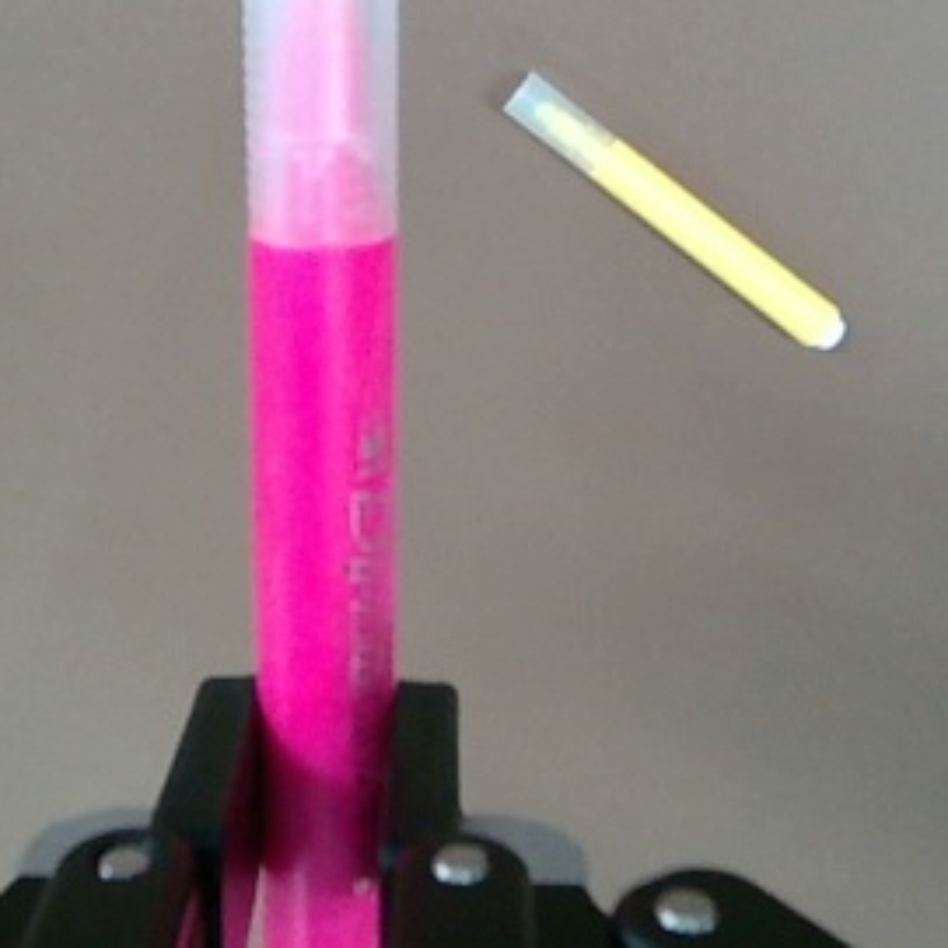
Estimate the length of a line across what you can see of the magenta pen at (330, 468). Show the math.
True span ≈ 1.5 cm
Endpoints: (253, 468), (397, 468)
Span in the image = 397 - 253 = 144 px
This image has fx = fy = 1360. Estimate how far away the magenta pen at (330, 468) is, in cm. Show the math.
Depth = focal length * true span / span in the image = 1360 * 1.5 / 144 = 14.2 cm
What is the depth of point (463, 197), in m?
0.445
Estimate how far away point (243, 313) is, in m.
0.461
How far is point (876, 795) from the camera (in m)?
0.483
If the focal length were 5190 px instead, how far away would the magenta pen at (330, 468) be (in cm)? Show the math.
Depth = focal length * true span / span in the image = 5190 * 1.5 / 144 = 54.1 cm
